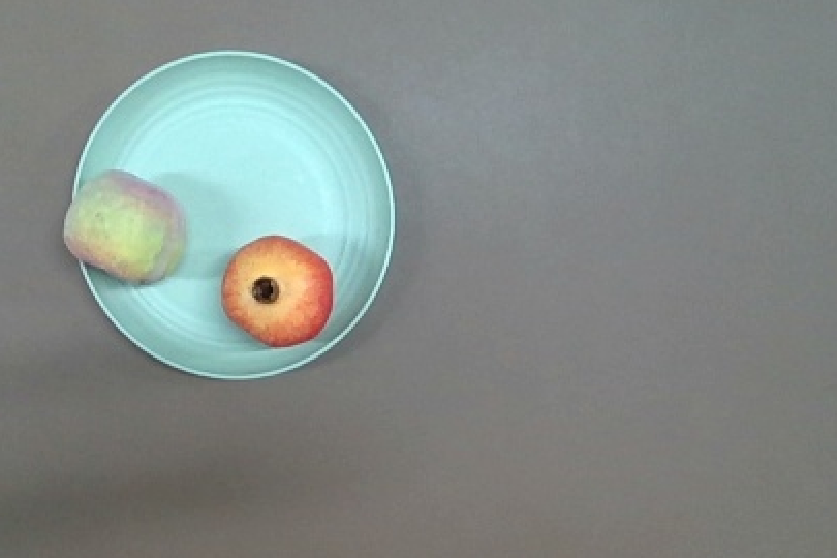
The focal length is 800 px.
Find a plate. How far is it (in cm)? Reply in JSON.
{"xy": [259, 147], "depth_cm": 56.1}
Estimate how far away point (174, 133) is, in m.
0.556
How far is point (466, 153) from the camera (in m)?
0.570
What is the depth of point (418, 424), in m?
0.608
